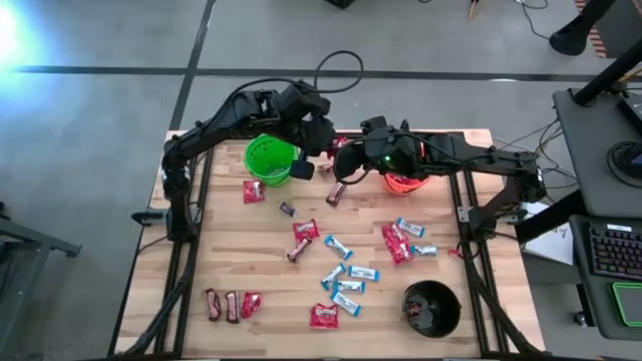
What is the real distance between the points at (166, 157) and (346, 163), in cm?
35.9
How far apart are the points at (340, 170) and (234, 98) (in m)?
0.243
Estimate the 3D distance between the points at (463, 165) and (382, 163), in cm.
14.9
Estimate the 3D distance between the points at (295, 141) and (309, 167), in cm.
6.7
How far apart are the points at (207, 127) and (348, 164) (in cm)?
28.2
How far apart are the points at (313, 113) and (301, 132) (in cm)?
7.0
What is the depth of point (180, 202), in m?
0.803
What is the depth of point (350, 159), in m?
0.628
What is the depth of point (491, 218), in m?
0.845
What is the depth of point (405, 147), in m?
0.547
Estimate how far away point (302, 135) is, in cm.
67.1
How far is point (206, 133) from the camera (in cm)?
61.0
